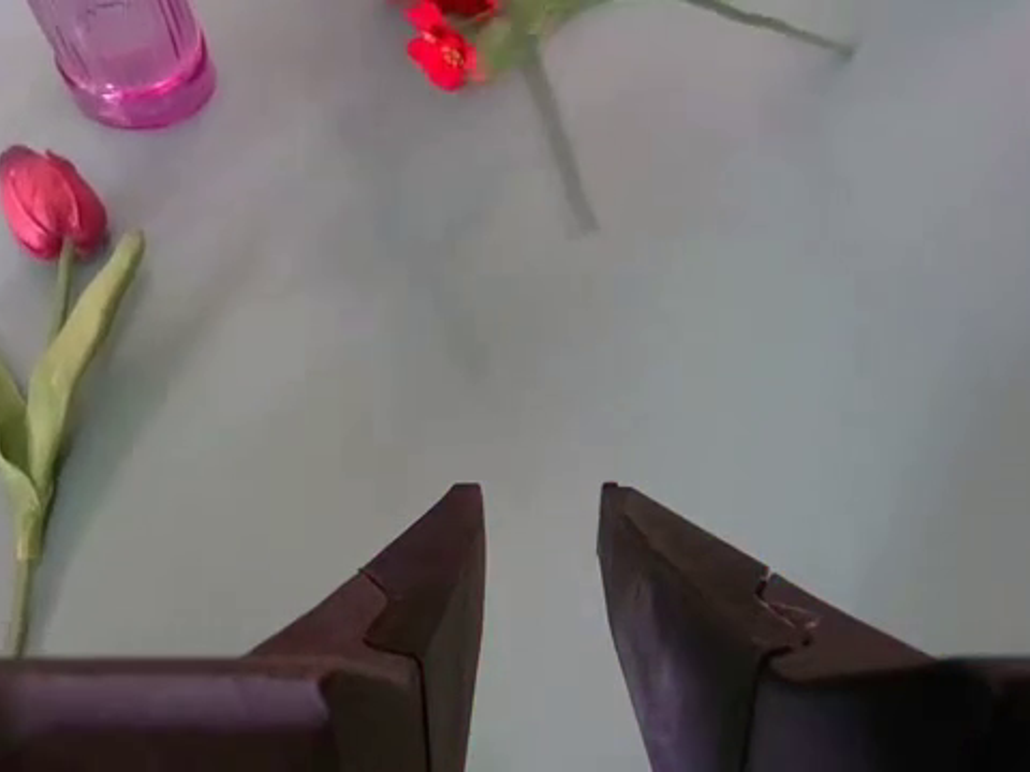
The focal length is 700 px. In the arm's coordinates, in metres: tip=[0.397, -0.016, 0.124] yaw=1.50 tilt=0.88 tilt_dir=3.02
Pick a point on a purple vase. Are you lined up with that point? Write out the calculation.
Purple vase: pixel (136, 65)
Spot straight below the gripper: (488, 658)
Offset right in the picture ≈ -0.153 m
Offset up in the picture ≈ 0.229 m
Picture right, in the arm's axes = (cos(yaw), sin(yaw)) = (cos(1.50), sin(1.50)) = (0.071, 0.997)
Picture up, in the arm's axes = (-sin(yaw), cos(yaw)) = (-0.997, 0.071)
Move = offset right * picture right + offset up * picture up = -0.153 * (0.071, 0.997) + 0.229 * (-0.997, 0.071) = (-0.239, -0.136) m
Goal = tip + move = (0.397, -0.016) + (-0.239, -0.136) = (0.158, -0.152) m
Distance to move = sqrt((-0.239)^2 + (-0.136)^2) = 0.275 m
Lined up (within 0.02 m)? 0.275 >= 0.02, so no
